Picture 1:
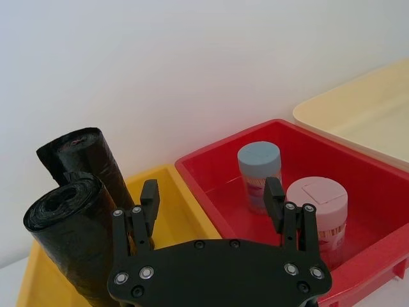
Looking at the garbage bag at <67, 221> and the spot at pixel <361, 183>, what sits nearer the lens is the garbage bag at <67, 221>.
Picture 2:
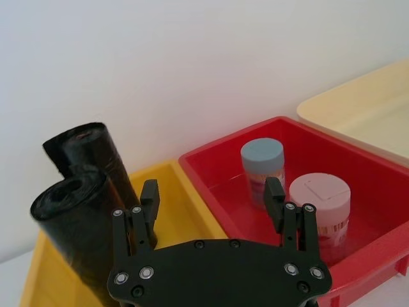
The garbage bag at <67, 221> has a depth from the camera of 14 cm.
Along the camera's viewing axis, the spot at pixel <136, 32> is 31 cm out.
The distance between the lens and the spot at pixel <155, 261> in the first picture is 11 cm.
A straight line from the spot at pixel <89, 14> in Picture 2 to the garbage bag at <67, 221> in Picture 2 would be 25 cm long.
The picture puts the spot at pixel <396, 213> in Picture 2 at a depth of 26 cm.
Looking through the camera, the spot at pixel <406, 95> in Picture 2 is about 52 cm away.
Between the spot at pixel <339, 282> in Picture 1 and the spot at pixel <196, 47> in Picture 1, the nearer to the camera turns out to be the spot at pixel <339, 282> in Picture 1.
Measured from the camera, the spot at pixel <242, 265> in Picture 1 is 11 cm away.
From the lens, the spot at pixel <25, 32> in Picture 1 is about 26 cm away.
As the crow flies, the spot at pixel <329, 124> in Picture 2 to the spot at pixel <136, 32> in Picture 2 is 36 cm.
